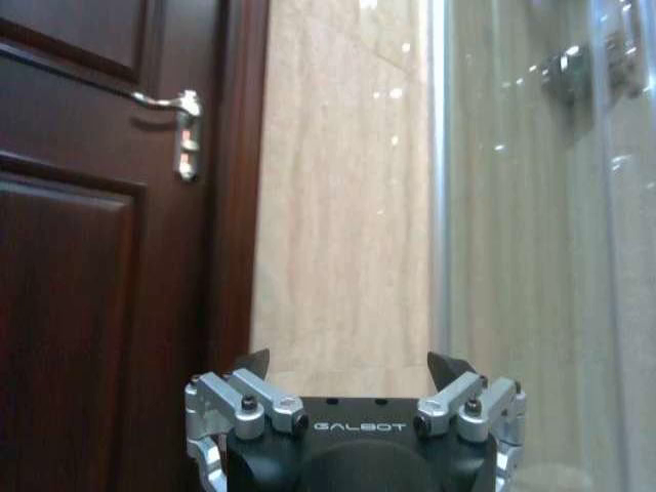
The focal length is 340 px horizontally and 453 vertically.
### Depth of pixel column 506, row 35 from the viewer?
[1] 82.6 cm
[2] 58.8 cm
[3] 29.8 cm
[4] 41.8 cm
1

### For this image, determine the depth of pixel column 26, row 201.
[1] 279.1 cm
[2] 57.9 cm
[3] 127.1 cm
2

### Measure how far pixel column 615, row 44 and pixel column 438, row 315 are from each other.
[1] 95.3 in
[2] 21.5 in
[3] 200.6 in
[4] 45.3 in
2

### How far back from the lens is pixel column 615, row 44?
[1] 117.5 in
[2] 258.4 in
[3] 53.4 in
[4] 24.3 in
4

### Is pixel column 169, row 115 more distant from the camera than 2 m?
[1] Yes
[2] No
2

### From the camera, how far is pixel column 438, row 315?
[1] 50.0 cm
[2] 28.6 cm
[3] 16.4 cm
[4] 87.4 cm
4

